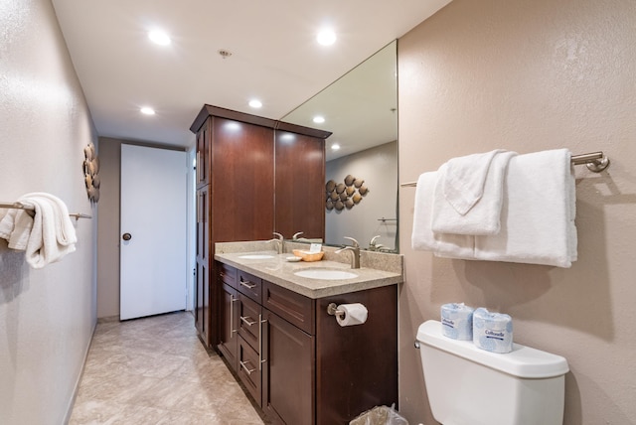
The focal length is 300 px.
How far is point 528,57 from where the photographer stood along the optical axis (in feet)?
3.69

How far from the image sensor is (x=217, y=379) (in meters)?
2.26

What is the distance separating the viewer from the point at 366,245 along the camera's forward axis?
1.89 metres

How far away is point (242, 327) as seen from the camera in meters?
2.03

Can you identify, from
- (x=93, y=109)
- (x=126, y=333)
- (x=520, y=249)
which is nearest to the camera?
(x=520, y=249)

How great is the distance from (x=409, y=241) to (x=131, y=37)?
1840 millimetres

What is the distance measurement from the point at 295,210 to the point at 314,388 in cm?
164

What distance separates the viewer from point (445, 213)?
3.78ft

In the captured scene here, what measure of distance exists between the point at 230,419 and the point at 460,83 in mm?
2204

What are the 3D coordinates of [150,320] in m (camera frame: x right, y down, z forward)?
(-2.00, 1.29, 3.61)

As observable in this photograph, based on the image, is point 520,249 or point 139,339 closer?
point 520,249

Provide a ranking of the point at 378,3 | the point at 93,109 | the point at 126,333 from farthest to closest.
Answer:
the point at 126,333, the point at 93,109, the point at 378,3

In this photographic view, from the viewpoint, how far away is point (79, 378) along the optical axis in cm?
218

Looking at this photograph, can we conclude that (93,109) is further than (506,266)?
Yes

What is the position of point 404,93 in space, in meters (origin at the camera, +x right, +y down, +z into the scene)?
(0.47, -0.64, 1.61)

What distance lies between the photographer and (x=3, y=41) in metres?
0.89

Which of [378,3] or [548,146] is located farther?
[378,3]

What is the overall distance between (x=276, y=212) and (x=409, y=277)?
1.64 m

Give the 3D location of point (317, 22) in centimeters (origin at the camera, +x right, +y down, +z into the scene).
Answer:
(0, -95, 151)

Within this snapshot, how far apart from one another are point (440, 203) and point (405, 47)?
95 centimetres

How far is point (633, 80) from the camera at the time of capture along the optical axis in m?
0.89

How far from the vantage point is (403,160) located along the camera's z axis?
1.61m

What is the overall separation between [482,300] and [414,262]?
358 millimetres
